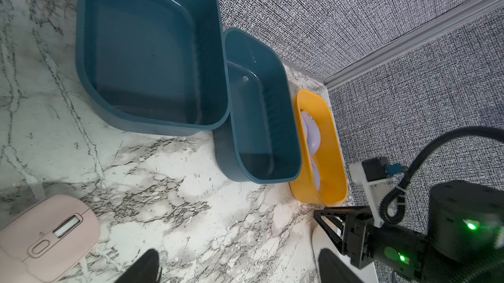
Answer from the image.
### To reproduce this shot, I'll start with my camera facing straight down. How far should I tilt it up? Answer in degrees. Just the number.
48

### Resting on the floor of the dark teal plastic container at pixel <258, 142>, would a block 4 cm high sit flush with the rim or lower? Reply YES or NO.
YES.

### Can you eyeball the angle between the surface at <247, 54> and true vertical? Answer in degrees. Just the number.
10

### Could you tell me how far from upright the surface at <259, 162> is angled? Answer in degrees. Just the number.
89

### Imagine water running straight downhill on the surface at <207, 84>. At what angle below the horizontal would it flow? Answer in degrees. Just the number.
84

